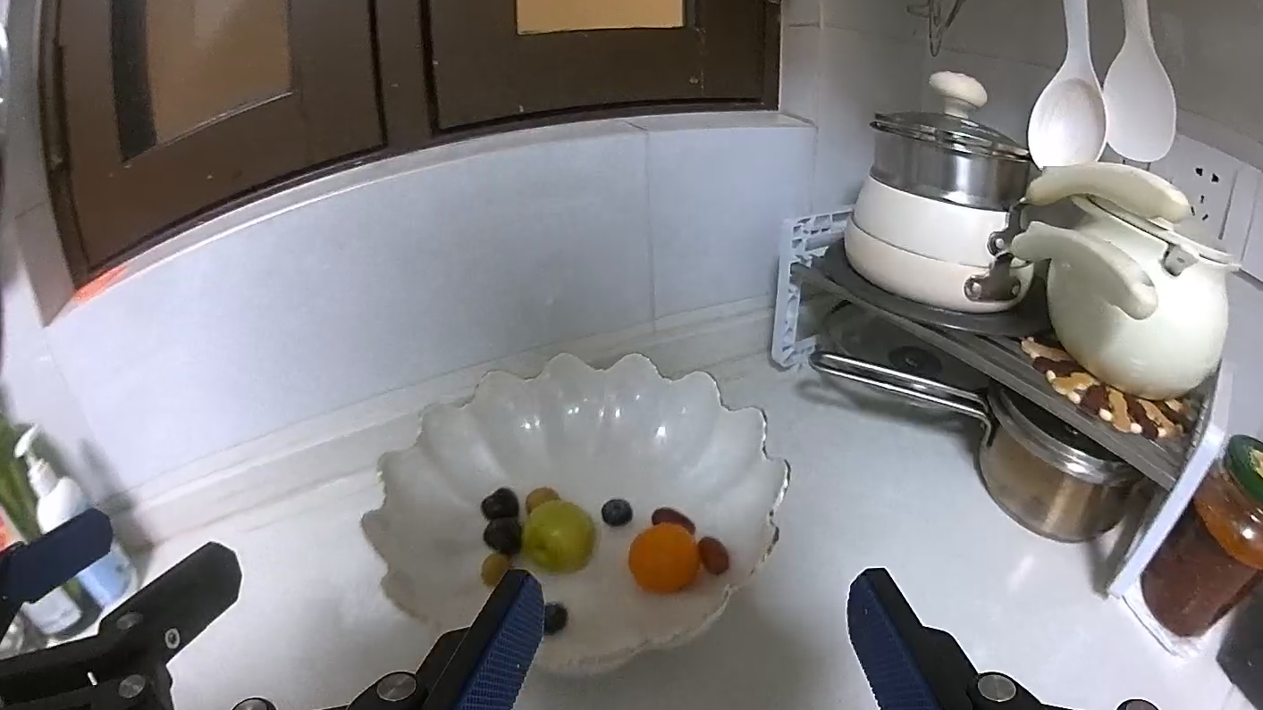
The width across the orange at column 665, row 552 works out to 0.044 m.
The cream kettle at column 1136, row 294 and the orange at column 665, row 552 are 0.321 m apart.
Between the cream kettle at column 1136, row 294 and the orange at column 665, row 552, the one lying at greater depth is the orange.
